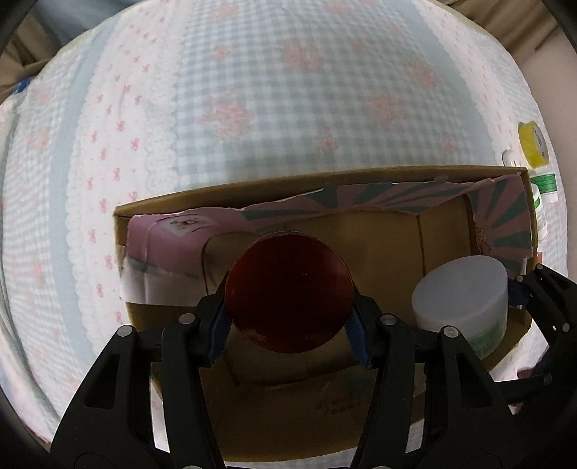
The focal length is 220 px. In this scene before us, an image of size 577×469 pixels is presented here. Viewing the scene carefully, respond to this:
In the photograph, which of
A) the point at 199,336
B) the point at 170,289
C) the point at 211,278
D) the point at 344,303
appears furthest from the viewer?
the point at 211,278

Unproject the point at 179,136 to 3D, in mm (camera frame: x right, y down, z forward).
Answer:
(-108, -89, 191)

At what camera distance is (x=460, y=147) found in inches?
8.23

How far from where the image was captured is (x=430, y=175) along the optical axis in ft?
0.334

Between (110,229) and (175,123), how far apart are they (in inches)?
5.17

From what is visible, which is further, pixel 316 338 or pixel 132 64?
pixel 132 64

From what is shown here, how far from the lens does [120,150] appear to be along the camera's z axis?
187 mm

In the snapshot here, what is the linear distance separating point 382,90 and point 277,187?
211 mm

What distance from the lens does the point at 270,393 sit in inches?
6.40

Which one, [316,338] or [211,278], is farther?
[211,278]

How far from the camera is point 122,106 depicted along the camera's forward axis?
0.624 feet

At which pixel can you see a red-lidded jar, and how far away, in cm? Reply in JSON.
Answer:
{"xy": [288, 292], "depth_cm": 9.1}

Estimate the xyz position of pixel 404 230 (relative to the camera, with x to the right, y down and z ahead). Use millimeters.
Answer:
(112, 5, 194)

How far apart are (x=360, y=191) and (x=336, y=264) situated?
4.5 centimetres

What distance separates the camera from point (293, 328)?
3.60 inches

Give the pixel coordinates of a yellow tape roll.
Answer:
(533, 144)

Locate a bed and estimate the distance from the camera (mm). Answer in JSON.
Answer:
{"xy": [288, 90], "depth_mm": 201}

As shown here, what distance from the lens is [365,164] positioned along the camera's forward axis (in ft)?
0.654

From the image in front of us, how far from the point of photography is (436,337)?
67 mm

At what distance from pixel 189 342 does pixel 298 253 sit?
57 mm
